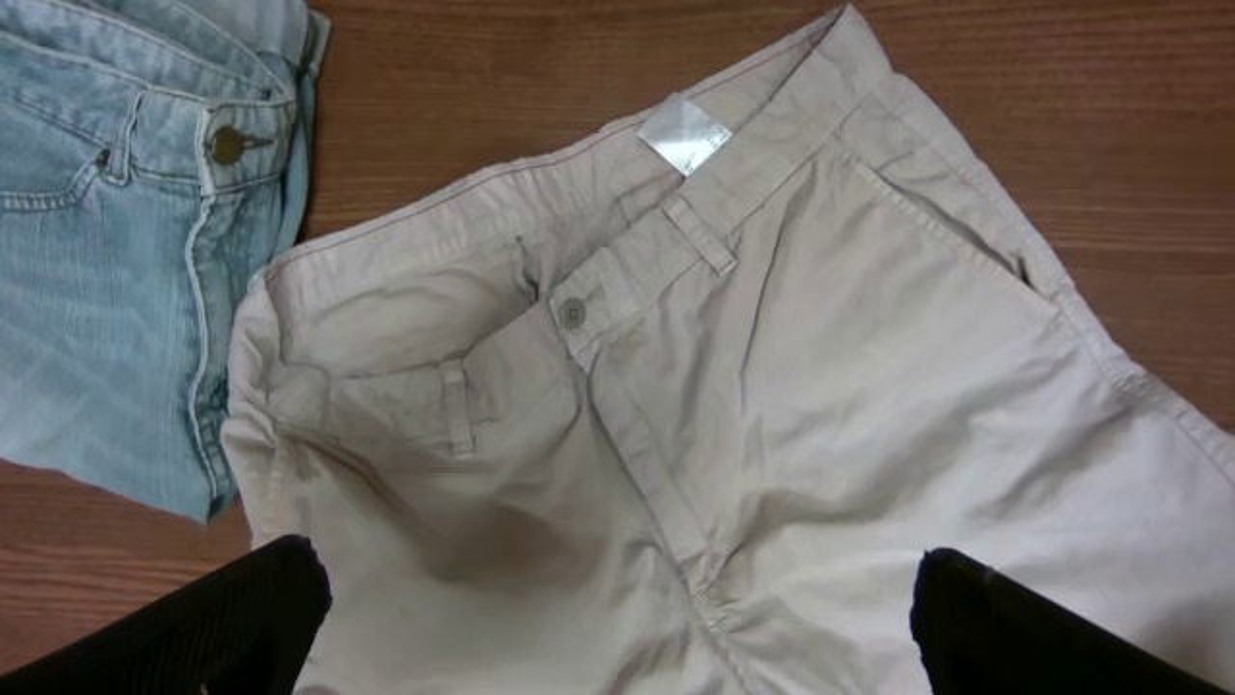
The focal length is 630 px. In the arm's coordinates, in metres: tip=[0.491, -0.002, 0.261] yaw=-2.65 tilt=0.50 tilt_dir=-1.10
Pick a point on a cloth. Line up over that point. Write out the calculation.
Cloth: at (637, 394)
Going straight down, the gripper lands at: (612, 428)
Offset right in the image ≈ 0.015 m
Offset up in the image ≈ 0.019 m
Image right, in the arm's axes = (cos(yaw), sin(yaw)) = (cos(-2.65), sin(-2.65)) = (-0.882, -0.472)
Image up, in the arm's axes = (-sin(yaw), cos(yaw)) = (0.472, -0.882)
Move = offset right · image right + offset up · image up = 0.015 · (-0.882, -0.472) + 0.019 · (0.472, -0.882) = (-0.004, -0.024) m
Target = tip + move = (0.491, -0.002) + (-0.004, -0.024) = (0.487, -0.026) m
Length of the move = √((-0.004)² + (-0.024)²) = 0.024 m
Lined up before moving (within 0.02 m)? 0.024 ≥ 0.02, so no
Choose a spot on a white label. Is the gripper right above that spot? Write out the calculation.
White label: at (680, 128)
Going straight down, the gripper lands at: (612, 428)
Offset right in the image ≈ 0.038 m
Offset up in the image ≈ 0.175 m
Image right, in the arm's axes = (cos(yaw), sin(yaw)) = (cos(-2.65), sin(-2.65)) = (-0.882, -0.472)
Image up, in the arm's axes = (-sin(yaw), cos(yaw)) = (0.472, -0.882)
Move = offset right · image right + offset up · image up = 0.038 · (-0.882, -0.472) + 0.175 · (0.472, -0.882) = (0.049, -0.172) m
Target = tip + move = (0.491, -0.002) + (0.049, -0.172) = (0.540, -0.174) m
Length of the move = √(0.049² + (-0.172)²) = 0.179 m
Lined up (within 0.02 m)? 0.179 ≥ 0.02, so no
